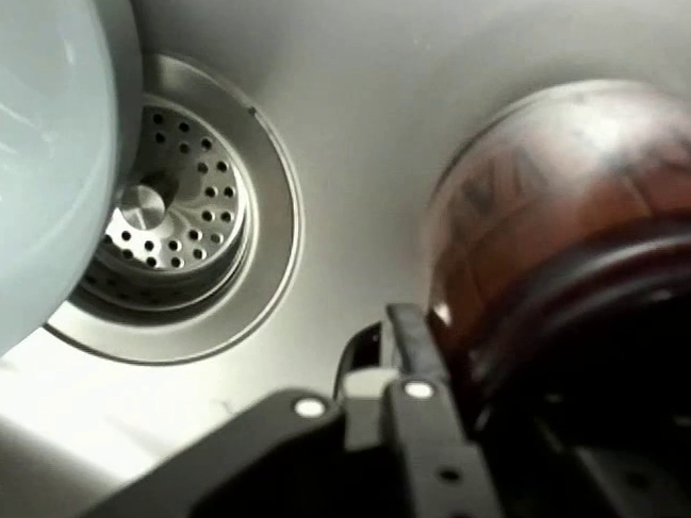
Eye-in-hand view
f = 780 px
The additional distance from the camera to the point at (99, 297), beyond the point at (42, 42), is 4 cm.
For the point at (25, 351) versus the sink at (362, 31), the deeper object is the point at (25, 351).
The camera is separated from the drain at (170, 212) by 28 cm.
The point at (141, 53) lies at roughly 25 cm from the camera.
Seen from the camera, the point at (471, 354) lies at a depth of 14 cm.
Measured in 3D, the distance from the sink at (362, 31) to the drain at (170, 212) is 9 cm.
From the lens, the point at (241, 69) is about 25 cm away.
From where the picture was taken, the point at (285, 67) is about 25 cm away.
